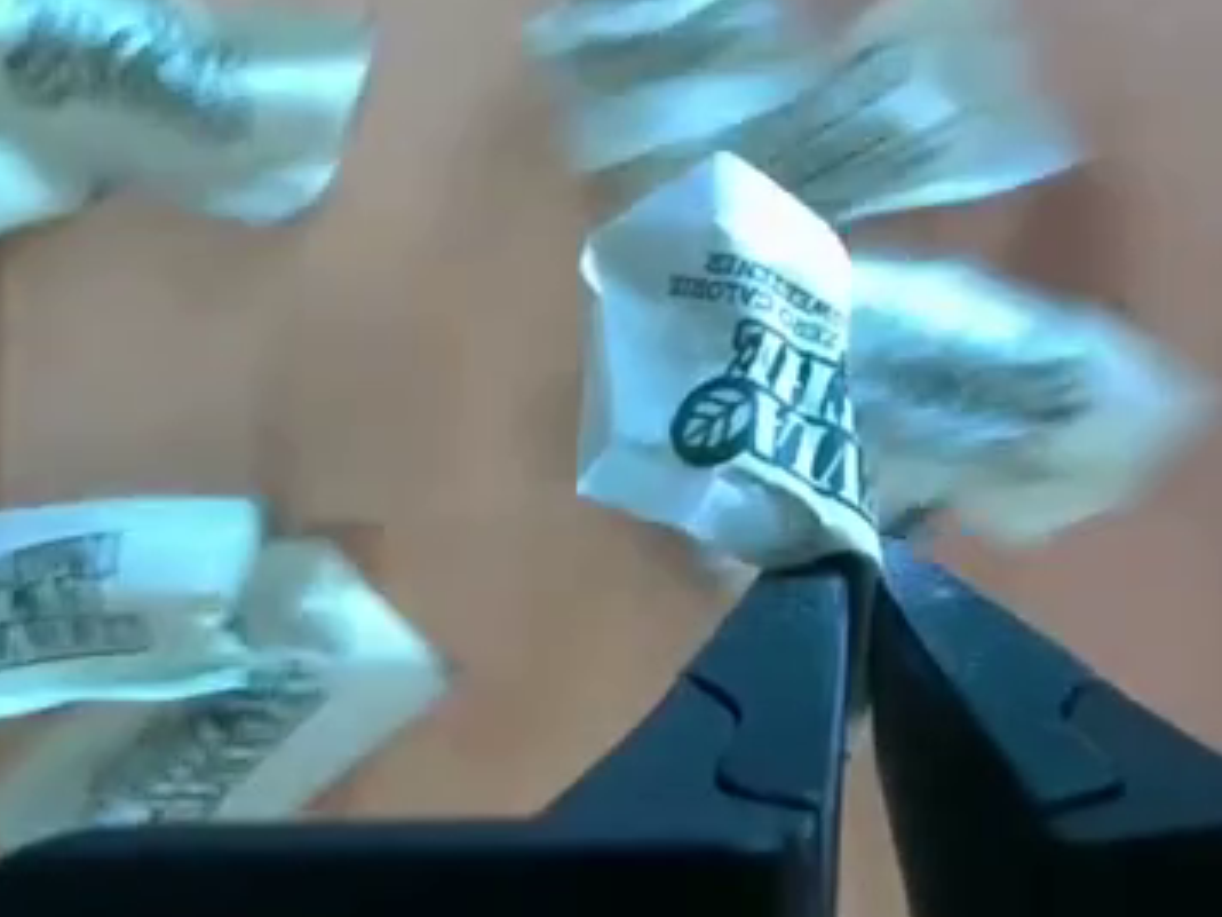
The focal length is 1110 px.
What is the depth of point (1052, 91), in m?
0.157
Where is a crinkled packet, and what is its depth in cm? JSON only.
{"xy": [49, 606], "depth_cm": 14.1}
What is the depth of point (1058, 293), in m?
0.157
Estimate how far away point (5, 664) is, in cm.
14.1
